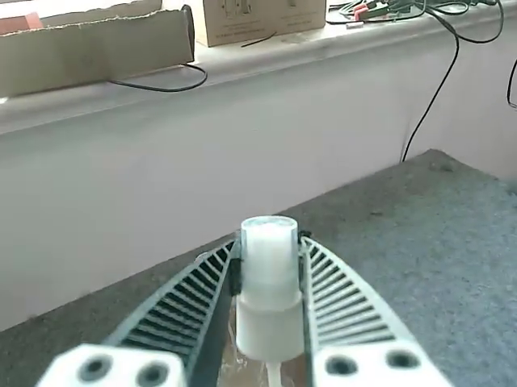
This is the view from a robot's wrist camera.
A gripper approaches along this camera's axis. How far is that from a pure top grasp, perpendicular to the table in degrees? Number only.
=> 58
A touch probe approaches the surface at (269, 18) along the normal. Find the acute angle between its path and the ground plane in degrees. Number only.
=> 3
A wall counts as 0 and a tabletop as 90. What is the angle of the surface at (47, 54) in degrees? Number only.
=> 11
